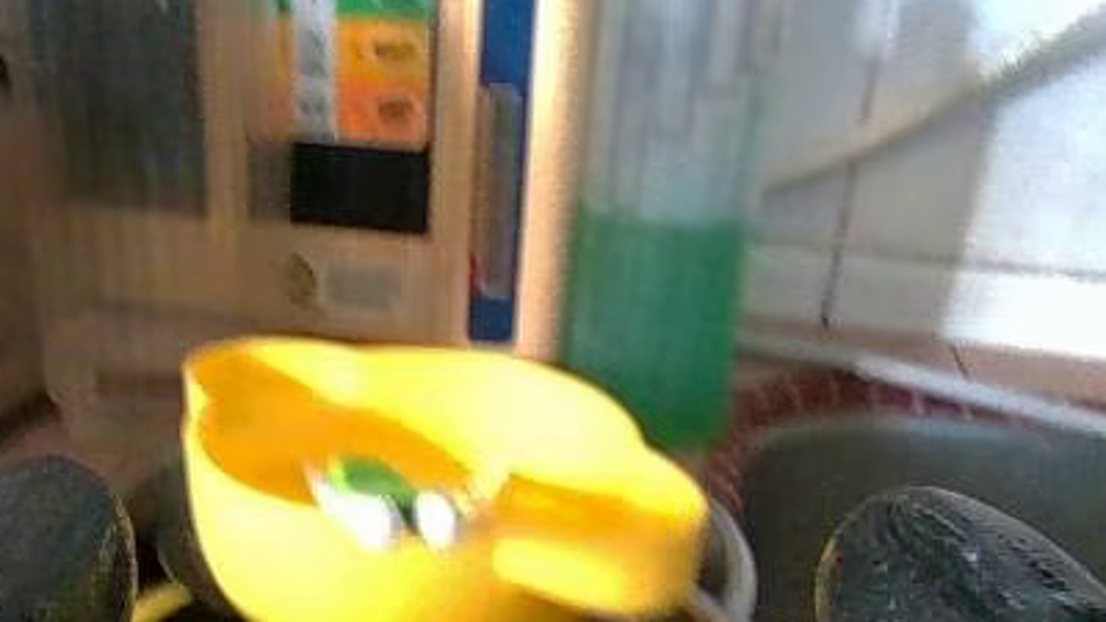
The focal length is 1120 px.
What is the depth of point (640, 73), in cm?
35.0
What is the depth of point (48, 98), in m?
0.36
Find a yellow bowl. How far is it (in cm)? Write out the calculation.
Pixel: (587, 534)
Opposite edges: (191, 507), (699, 539)
Apparent size = √((699 - 191)² + (539 - 507)²) = 509 px
Physical size ≈ 11.0 cm
Distance = focal length · physical size / apparent size = 1120 · 11.0 / 509 = 24.2 cm
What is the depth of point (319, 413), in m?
0.31
